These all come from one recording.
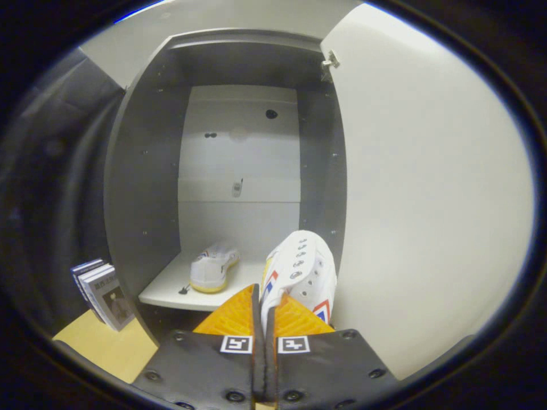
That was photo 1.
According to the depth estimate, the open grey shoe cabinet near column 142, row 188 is 26.5 centimeters from the camera.
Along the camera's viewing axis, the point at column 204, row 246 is 48.5 centimeters out.
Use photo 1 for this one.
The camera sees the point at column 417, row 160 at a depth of 13.9 centimeters.
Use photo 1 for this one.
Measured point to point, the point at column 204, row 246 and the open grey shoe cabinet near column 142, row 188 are 28.0 centimeters apart.
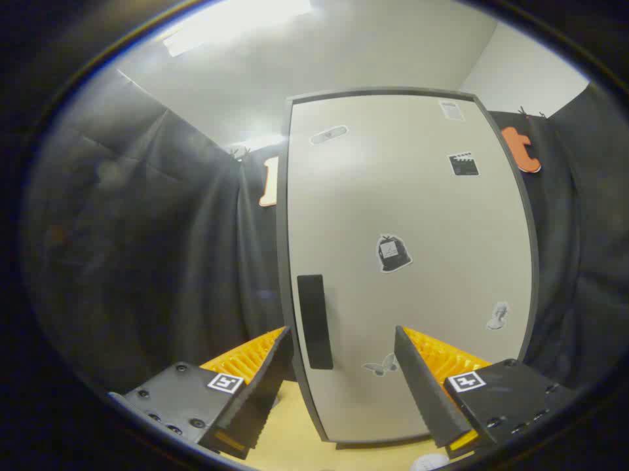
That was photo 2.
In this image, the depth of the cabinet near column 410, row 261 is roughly 24.3 centimeters.
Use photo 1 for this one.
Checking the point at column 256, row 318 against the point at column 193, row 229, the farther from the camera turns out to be the point at column 193, row 229.
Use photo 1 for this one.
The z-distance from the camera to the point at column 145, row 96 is 21.2 centimeters.
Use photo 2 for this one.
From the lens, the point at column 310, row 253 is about 27.8 centimeters away.
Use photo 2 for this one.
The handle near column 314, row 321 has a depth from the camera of 25.8 centimeters.
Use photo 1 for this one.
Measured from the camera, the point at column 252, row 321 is 8.6 centimeters away.
